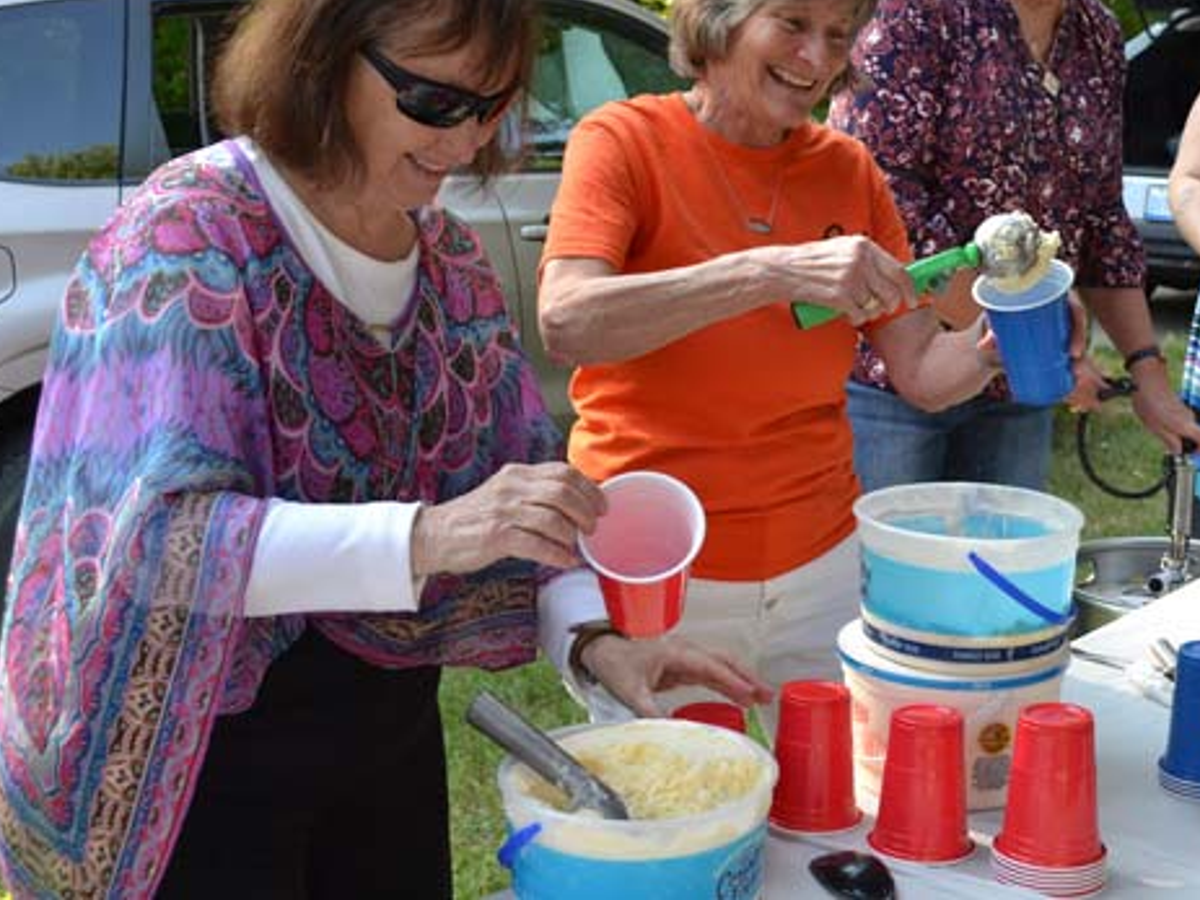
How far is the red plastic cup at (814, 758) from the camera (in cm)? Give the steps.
Endpoints: (815, 680), (814, 835)
Physical span ≈ 14.7 cm
Apparent span = √((815 − 814)² + (835 − 680)²) = 155 px
Focal length ≈ 1820 px
Depth = focal length × physical span ÷ apparent span = 1820 × 14.7 ÷ 155 = 172.6 cm
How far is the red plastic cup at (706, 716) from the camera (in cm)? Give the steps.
Endpoints: (676, 709), (748, 726)
Physical span ≈ 7.2 cm
Apparent span = √((748 − 676)² + (726 − 709)²) = 74 px
Depth = focal length × physical span ÷ apparent span = 1820 × 7.2 ÷ 74 = 177.1 cm
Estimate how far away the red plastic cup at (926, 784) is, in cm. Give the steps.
Endpoints: (920, 704), (920, 864)
Physical span ≈ 14.8 cm
Apparent span = 864 − 704 = 160 px
Depth = focal length × physical span ÷ apparent span = 1820 × 14.8 ÷ 160 = 168.3 cm
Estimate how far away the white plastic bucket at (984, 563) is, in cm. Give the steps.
Endpoints: (860, 563), (1077, 563)
Physical span ≈ 21.2 cm
Apparent span = 1077 − 860 = 217 px
Depth = focal length × physical span ÷ apparent span = 1820 × 21.2 ÷ 217 = 177.8 cm
